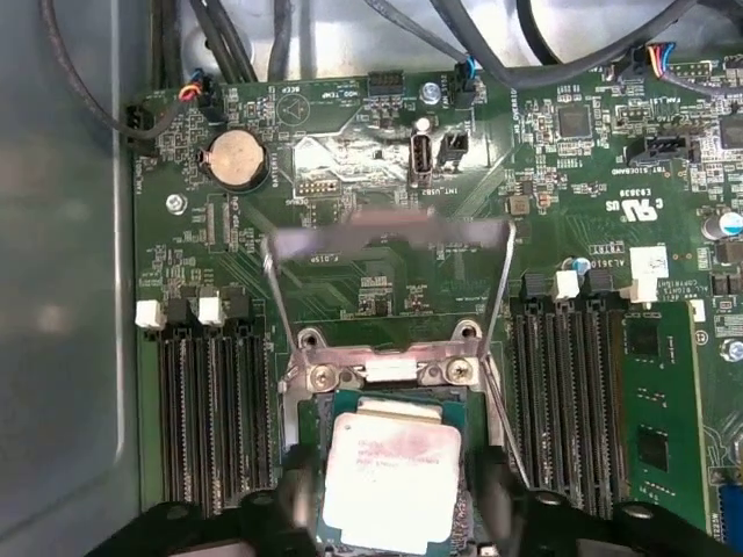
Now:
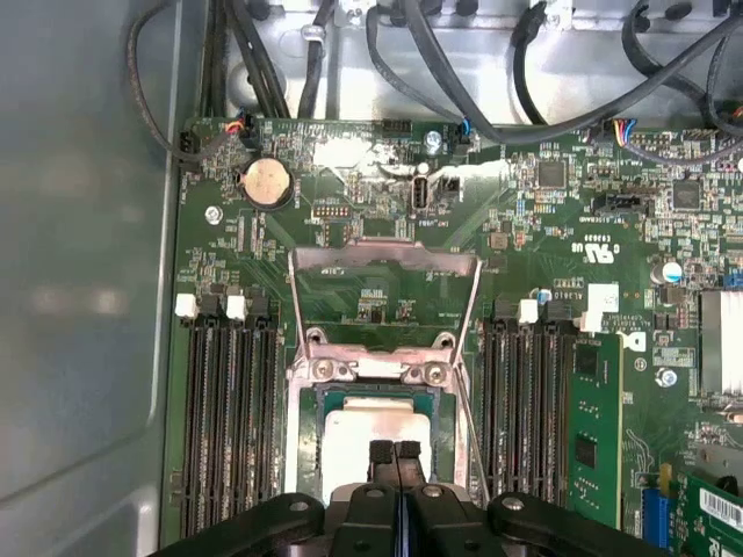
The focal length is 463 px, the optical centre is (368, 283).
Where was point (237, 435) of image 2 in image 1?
[226, 466]
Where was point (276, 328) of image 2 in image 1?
[263, 333]
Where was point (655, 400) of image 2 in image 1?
[723, 379]
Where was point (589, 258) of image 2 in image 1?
[627, 216]
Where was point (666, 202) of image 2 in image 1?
[713, 143]
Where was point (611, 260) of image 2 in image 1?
[654, 217]
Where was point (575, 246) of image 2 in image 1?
[610, 204]
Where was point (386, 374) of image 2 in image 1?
[399, 376]
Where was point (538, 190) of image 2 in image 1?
[559, 142]
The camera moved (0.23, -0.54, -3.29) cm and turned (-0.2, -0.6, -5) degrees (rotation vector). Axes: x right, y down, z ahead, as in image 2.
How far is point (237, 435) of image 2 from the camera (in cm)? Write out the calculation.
In image 1: (226, 466)
Lens distortion: small
With the camera's turn undone = (226, 466) rotated by (0.2, 0.6, 5) degrees = (216, 451)
Shift in x = 216 - 237 = -21 px
Pixels from centre = 216 - 368 = -152 px
Depth = (focal length · move right - pixels from centre · move ahead) / shift = (463 · 0.23 - (-152) · (-3.29)) / (-21) = (106.49 - 500.08) / (-21) = -393.59 / (-21) = 18.7 cm
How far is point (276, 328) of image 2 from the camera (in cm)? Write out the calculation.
In image 1: (263, 333)
Lens distortion: small
With the camera's turn undone = (263, 333) rotated by (0.2, 0.6, 5) degrees = (264, 322)
Shift in x = 264 - 276 = -12 px
Pixels from centre = 264 - 368 = -104 px
Depth = (focal length · move right - pixels from centre · move ahead) / shift = (463 · 0.23 - (-104) · (-3.29)) / (-12) = (106.49 - 342.16) / (-12) = -235.67 / (-12) = 19.6 cm
